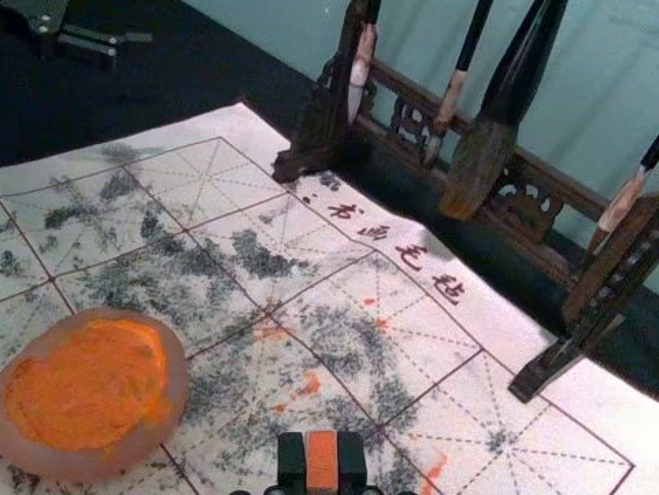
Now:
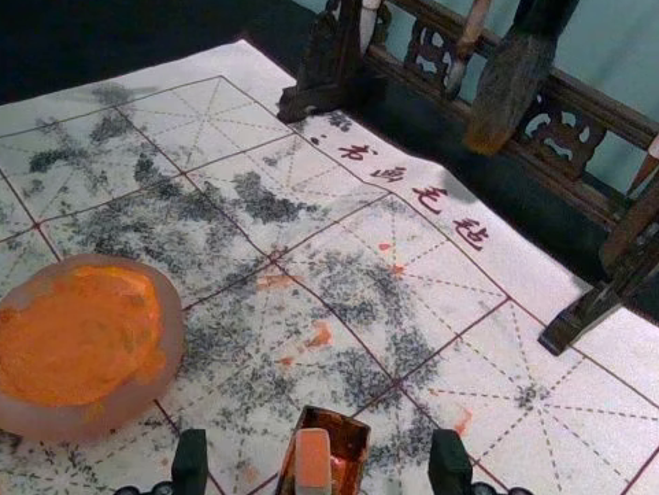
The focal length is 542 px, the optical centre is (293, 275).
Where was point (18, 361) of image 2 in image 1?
[38, 407]
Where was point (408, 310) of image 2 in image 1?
[391, 361]
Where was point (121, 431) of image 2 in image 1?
[130, 472]
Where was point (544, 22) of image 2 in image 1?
[507, 111]
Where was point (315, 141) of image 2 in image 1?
[307, 201]
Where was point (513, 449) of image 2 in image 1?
[483, 489]
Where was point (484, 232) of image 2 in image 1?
[460, 287]
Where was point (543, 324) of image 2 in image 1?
[512, 373]
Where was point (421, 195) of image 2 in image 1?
[403, 253]
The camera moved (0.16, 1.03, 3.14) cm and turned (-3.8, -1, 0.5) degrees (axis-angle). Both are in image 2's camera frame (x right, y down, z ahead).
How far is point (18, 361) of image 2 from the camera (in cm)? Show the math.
Same point in image 1: (38, 407)
Lens distortion: small
With the camera's turn undone = (38, 407) rotated by (3.8, 1, -0.5) degrees = (54, 371)
Shift in x = 54 - 18 = 36 px
Pixels from centre = 54 - 293 = -239 px
Depth = (focal length * move right - pixels from centre * move ahead) / shift = (542 * 0.16 - (-239) * 3.14) / 36 = (86.72 - (-750.46)) / 36 = 837.18 / 36 = 23.3 cm
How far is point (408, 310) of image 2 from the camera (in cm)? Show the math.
Same point in image 1: (391, 361)
Lens distortion: small
With the camera's turn undone = (391, 361) rotated by (3.8, 1, -0.5) degrees = (401, 324)
Shift in y = 324 - 310 = 14 px
Pixels from centre = 324 - 275 = 49 px
Depth = (focal length * move down - pixels from centre * move ahead) / shift = (542 * 1.03 - 49 * 3.14) / 14 = (558.26 - 153.86) / 14 = 404.4 / 14 = 28.9 cm
